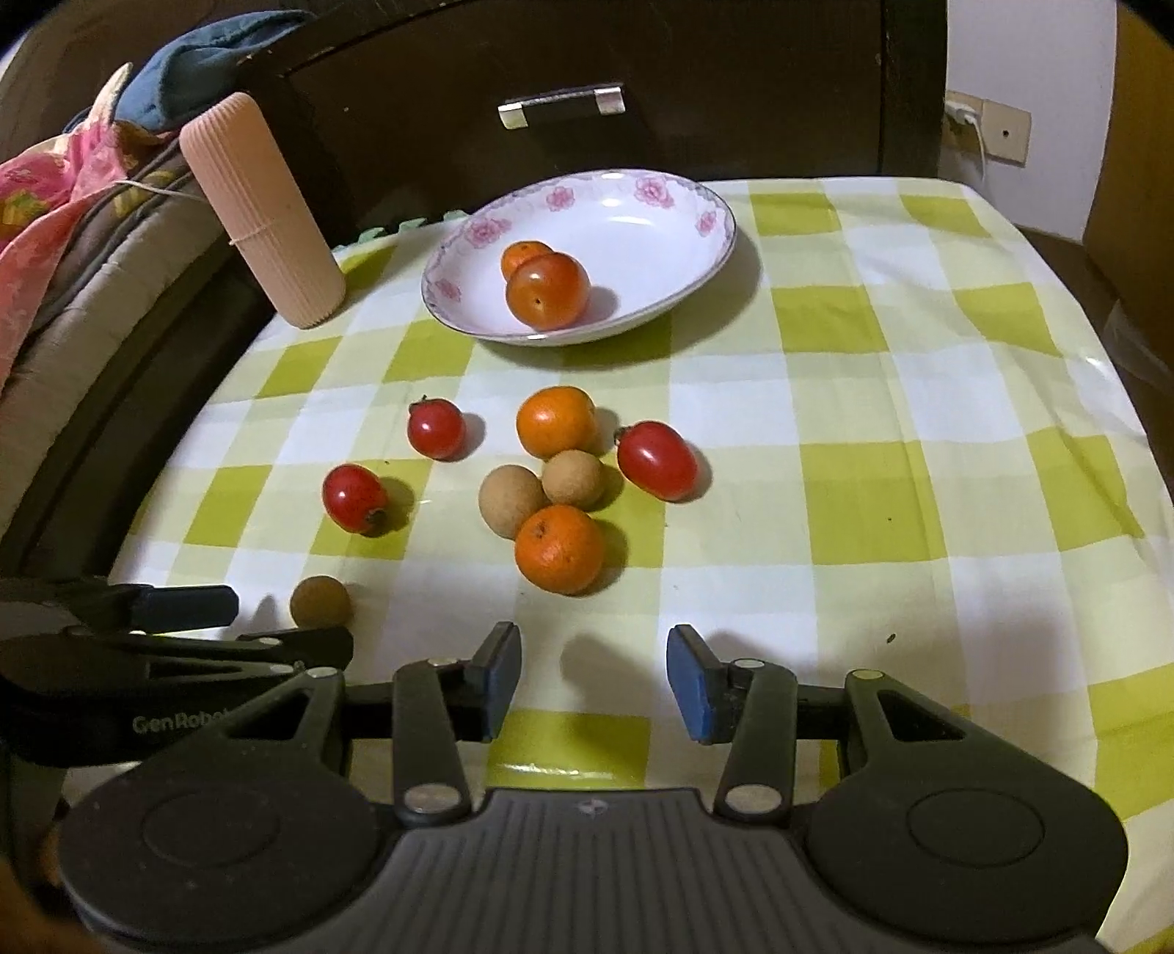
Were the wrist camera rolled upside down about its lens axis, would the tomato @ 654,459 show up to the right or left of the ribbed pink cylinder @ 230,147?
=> left
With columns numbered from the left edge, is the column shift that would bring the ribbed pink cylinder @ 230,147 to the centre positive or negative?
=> positive
